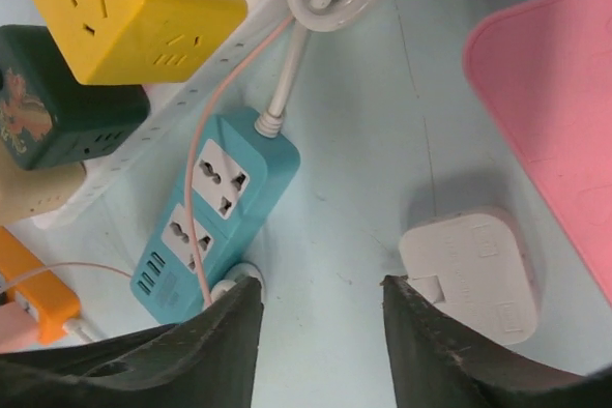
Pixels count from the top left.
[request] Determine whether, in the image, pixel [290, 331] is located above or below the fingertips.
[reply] Below.
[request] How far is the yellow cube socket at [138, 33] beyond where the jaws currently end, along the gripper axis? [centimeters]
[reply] 9.0 centimeters.
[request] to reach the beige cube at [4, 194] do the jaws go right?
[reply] No.
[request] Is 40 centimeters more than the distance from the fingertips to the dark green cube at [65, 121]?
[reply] Yes.
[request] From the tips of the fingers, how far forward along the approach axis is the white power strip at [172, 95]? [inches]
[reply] 5.3 inches.
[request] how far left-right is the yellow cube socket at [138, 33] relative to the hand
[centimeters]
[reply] Left 7.3 centimeters.
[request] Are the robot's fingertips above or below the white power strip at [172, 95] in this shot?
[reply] Below.
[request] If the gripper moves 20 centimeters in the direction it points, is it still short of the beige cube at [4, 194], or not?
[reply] No.
